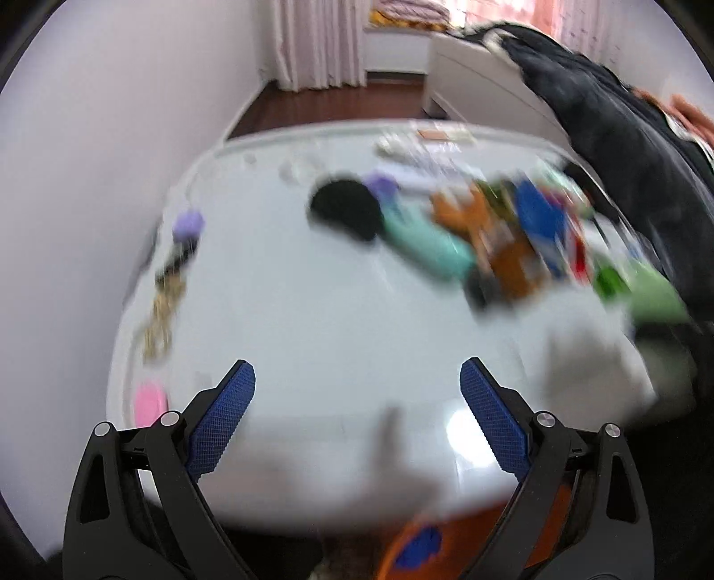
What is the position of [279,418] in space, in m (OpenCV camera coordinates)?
(-0.049, 0.080, 0.153)

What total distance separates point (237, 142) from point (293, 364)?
0.343 meters

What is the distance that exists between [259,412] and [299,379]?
3.5 cm

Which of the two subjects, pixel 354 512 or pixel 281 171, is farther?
pixel 281 171

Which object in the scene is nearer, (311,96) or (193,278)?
(193,278)

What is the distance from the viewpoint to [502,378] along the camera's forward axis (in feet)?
0.540

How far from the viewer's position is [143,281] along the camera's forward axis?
0.657ft

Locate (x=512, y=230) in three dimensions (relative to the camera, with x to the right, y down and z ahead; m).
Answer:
(0.117, -0.045, 0.183)

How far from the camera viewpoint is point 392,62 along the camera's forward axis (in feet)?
4.647

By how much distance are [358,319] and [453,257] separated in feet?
0.285

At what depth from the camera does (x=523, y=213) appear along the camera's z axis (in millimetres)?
170

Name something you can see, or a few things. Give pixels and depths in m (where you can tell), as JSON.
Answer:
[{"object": "dark wooden floor", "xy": [330, 106], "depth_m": 1.310}, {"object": "pale wall", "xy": [111, 133]}]

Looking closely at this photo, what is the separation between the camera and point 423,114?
1245 millimetres

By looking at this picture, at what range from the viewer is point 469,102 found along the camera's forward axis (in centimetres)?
79.3

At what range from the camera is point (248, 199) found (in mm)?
265

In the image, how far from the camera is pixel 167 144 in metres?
0.539

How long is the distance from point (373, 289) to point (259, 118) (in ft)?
5.008

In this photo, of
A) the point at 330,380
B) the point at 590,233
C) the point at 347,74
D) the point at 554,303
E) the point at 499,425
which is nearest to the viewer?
the point at 499,425
